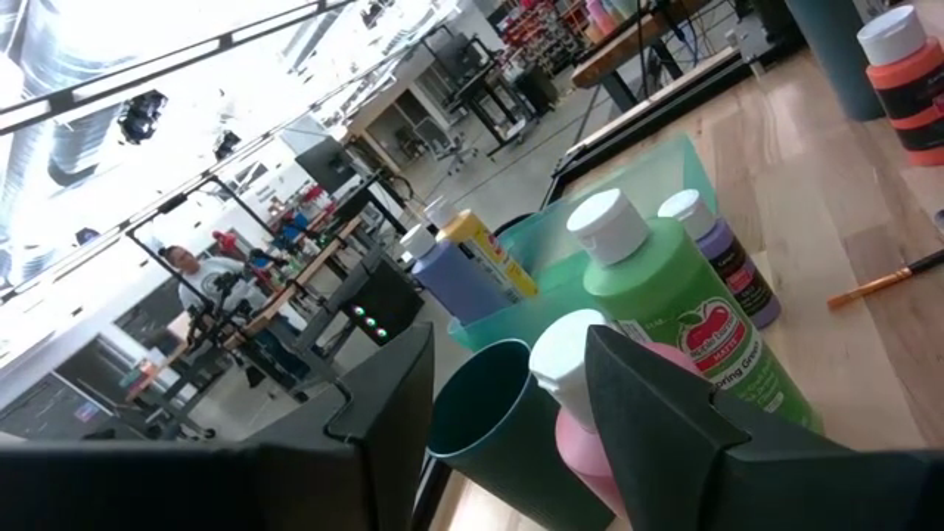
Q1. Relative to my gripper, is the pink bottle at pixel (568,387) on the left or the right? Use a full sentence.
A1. Compared with the jaws, the pink bottle at pixel (568,387) is off to the right.

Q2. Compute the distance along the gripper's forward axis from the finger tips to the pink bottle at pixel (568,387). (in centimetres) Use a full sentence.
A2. Looking down the gripper's axis, the fingertips are behind the pink bottle at pixel (568,387) by 1.0 cm.

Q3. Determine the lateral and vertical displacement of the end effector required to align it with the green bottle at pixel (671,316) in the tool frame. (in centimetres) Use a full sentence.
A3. The alignment correction needed for the green bottle at pixel (671,316) in gripper coordinates is 6.8 cm right and 2.7 cm down.

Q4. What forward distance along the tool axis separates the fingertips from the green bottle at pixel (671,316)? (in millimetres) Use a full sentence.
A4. Moving straight along its axis, the tool tip reaches the level of the green bottle at pixel (671,316) after 77 mm.

